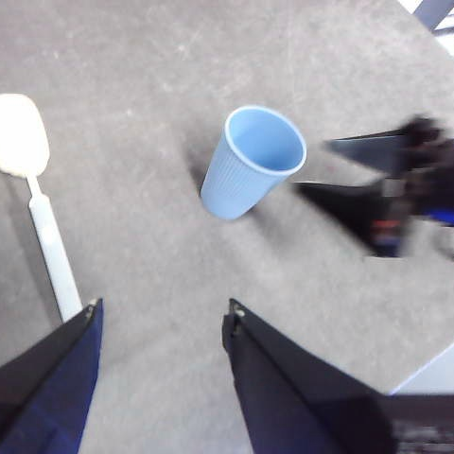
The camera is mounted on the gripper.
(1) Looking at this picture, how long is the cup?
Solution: around 115 millimetres
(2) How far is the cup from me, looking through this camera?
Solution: I'd say 455 millimetres.
